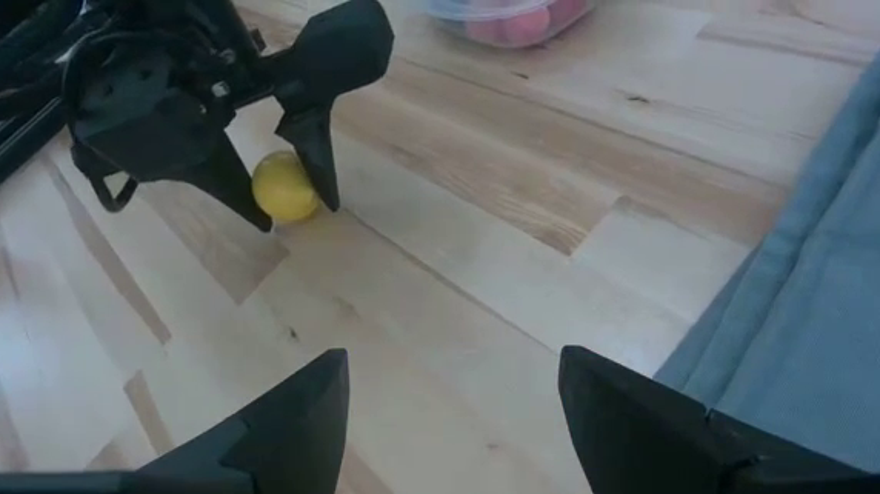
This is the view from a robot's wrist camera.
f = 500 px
Teleop here, how wide is the lemon so I can set the jaws?
a. 36 mm
b. 20 mm
c. 65 mm
d. 11 mm
Answer: a
What's the depth of the lemon in this frame?
a. 150 mm
b. 594 mm
c. 299 mm
Answer: c
